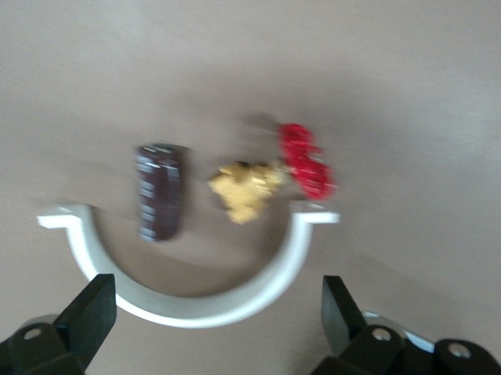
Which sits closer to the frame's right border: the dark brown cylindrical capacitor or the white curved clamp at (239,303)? the white curved clamp
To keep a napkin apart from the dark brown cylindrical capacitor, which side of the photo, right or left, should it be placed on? right
